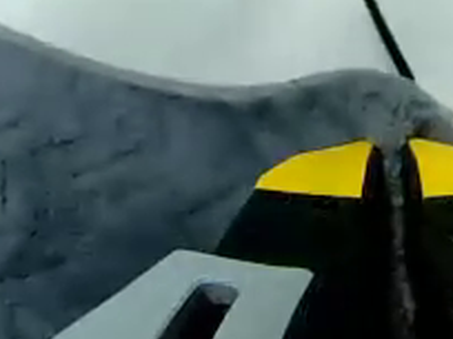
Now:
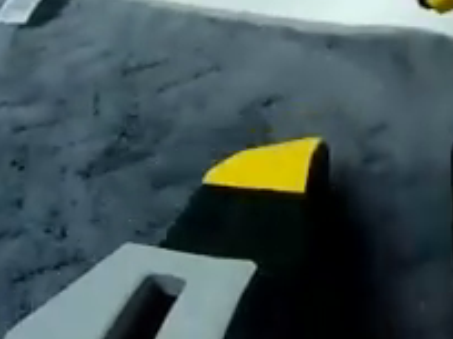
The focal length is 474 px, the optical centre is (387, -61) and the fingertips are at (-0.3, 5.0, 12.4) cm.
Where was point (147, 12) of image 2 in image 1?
[59, 70]
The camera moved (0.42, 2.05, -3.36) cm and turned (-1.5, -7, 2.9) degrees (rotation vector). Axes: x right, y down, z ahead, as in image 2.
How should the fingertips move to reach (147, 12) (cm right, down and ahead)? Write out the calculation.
In image 1: (59, 70)
Lens distortion: too large to triangulate
Depth by eye ≈ 20.5 cm
Right of the camera ≈ -11.5 cm
Down from the camera ≈ 3.5 cm
Offset = (right, down, depth) − fingertips = (-11.5, 3.5, 20.5) − (-0.3, 5.0, 12.4) = (-11.2, -1.5, 8.1) cm
Is that point where the fingertips would close? no
